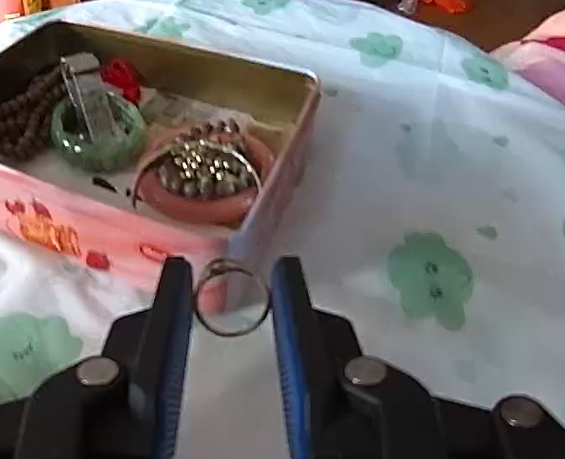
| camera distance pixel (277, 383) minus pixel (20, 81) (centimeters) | -10.1 |
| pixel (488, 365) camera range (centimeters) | 21.8 |
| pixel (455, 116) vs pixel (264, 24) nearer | pixel (455, 116) |
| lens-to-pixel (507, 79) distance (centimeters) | 39.6 |
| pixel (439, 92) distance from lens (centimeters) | 37.4 |
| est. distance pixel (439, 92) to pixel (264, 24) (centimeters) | 16.1 |
